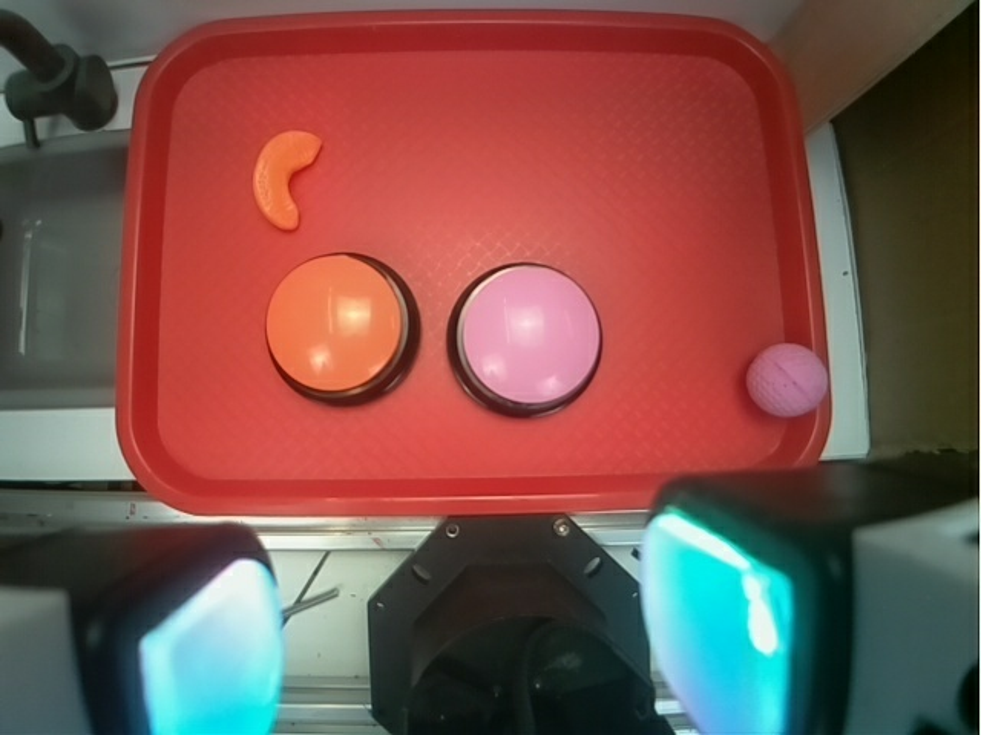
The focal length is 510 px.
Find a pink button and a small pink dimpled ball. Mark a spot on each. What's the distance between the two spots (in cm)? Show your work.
Pink button: at (526, 336), depth: about 27.1 cm
Small pink dimpled ball: at (785, 378), depth: about 26.4 cm
Offset in the image plane: about 14.1 cm
Depth offset = 27.1 - 26.4 = 0.7 cm
Straight-line distance = sqrt(offset in the image plane^2 + depth offset^2) = sqrt(14.1^2 + 0.7^2) = 14.1 cm
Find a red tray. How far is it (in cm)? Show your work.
Location: (491, 94)
Opposite edges: (123, 269), (817, 255)
Size in the image = sqrt((817 - 123)^2 + (269 - 255)^2) = 694 px
Real size: about 41.7 cm
Depth = focal length * real size / size in the image = 510 * 41.7 / 694 = 30.6 cm
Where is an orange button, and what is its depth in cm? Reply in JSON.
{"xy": [339, 326], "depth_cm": 26.6}
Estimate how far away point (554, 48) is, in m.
0.318
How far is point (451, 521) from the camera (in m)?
0.277
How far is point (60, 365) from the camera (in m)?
0.301
